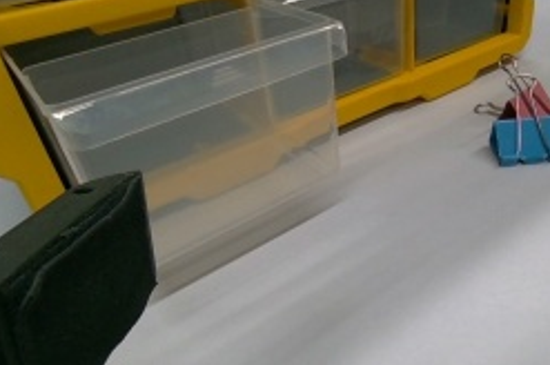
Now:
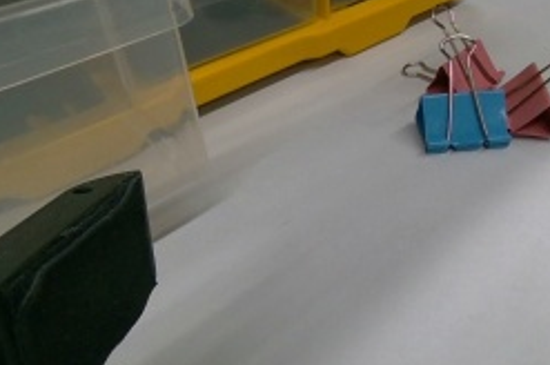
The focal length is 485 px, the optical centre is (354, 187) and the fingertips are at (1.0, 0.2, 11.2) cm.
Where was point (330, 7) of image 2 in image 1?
[414, 62]
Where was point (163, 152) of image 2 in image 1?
[301, 164]
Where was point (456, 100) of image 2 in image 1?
[523, 124]
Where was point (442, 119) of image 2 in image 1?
[512, 138]
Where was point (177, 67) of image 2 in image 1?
[323, 95]
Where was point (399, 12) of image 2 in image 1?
[469, 65]
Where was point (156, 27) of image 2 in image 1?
[314, 63]
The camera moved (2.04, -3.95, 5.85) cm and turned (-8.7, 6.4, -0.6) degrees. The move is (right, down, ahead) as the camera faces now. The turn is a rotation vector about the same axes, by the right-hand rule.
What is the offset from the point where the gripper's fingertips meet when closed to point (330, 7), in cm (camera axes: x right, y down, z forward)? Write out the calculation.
Same point in image 1: (414, 62)
Lens distortion: small
Without the rotation = (414, 62) rotated by (8.7, -6.4, 0.6) degrees = (363, -19)
Disparity in x = 363 − 330 = 33 px
Pixels from centre = 363 − 354 = 9 px
Depth = (focal length × move right − pixels from centre × move ahead) / disparity = (485 × 2.04 − 9 × 5.85) / 33 = (989.4 − 52.65) / 33 = 936.75 / 33 = 28.4 cm
Right of the camera = (x − centre x) × depth / focal length = (330 − 354) × 28.4 / 485 = -1.4 cm
Down from the camera = (y − centre y) × depth / focal length = (7 − 187) × 28.4 / 485 = -10.5 cm
Offset = (right, down, depth) − fingertips = (-1.4, -10.5, 28.4) − (1.0, 0.2, 11.2) = (-2.4, -10.7, 17.2) cm
Would the fingertips close on that exact spot? no
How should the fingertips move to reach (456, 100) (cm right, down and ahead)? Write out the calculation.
Same point in image 1: (523, 124)
Lens distortion: small
Without the rotation = (523, 124) rotated by (8.7, -6.4, 0.6) degrees = (469, 52)
Disparity in y = 52 − 100 = -48 px
Pixels from centre = 52 − 187 = -135 px
Depth = (focal length × move down − pixels from centre × move ahead) / disparity = (485 × (-3.95) − (-135) × 5.85) / (-48) = (-1915.75 − (-789.75)) / (-48) = -1126 / (-48) = 23.5 cm
Right of the camera = (x − centre x) × depth / focal length = (456 − 354) × 23.5 / 485 = 4.9 cm
Down from the camera = (y − centre y) × depth / focal length = (100 − 187) × 23.5 / 485 = -4.2 cm
Offset = (right, down, depth) − fingertips = (4.9, -4.2, 23.5) − (1.0, 0.2, 11.2) = (3.9, -4.4, 12.3) cm
Would the fingertips close on that exact spot? no
